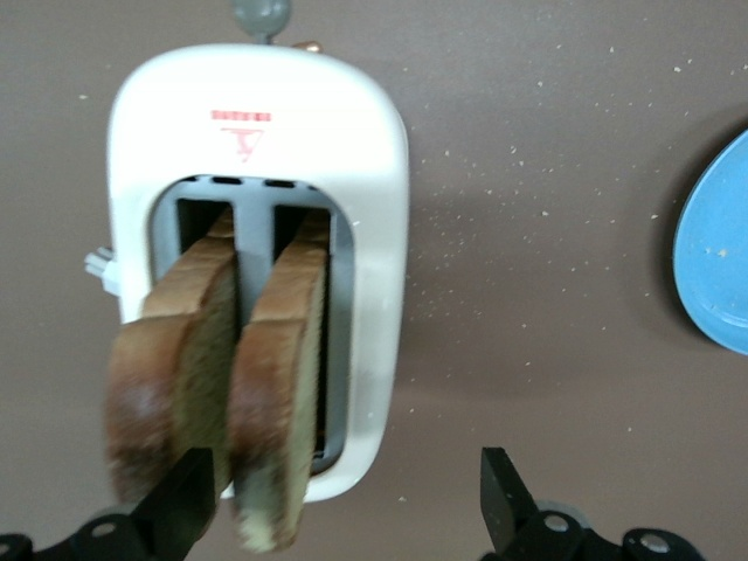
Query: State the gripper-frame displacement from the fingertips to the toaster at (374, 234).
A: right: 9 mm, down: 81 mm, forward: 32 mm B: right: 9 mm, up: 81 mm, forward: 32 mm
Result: B
